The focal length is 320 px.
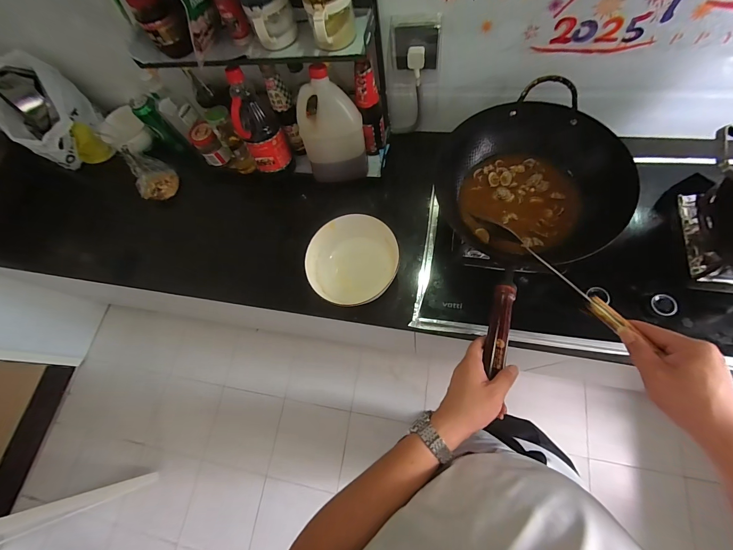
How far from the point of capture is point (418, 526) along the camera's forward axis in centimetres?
31.1

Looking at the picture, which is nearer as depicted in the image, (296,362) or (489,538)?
(489,538)

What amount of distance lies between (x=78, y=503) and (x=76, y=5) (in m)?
1.702

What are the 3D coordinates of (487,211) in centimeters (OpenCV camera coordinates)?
(24.2, -12.7, 64.0)

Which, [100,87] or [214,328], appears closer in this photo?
[100,87]

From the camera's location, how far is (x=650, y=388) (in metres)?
0.343

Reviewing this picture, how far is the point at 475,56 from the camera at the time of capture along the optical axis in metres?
0.641

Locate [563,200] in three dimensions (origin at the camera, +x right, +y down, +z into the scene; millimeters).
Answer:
(386, -147, 629)

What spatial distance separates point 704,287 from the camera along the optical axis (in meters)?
0.614

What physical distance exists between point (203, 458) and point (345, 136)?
143.0 centimetres

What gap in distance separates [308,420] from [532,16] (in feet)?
4.753

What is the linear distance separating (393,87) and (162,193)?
690 millimetres

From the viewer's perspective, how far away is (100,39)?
0.926 m

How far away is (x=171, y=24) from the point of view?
0.617 metres

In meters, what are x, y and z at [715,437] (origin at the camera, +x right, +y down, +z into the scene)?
(0.325, 0.151, 0.299)

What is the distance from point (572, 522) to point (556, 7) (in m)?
0.735

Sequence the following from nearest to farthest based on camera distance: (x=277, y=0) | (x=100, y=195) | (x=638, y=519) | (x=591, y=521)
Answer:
(x=591, y=521) < (x=277, y=0) < (x=638, y=519) < (x=100, y=195)

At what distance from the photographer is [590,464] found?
1.190 metres

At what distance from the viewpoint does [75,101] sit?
0.875 metres

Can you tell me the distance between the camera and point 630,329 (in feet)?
1.247

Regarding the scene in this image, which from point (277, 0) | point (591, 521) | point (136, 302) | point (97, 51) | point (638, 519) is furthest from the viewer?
point (136, 302)

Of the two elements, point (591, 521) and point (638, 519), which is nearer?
point (591, 521)

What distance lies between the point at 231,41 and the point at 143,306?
148.3cm
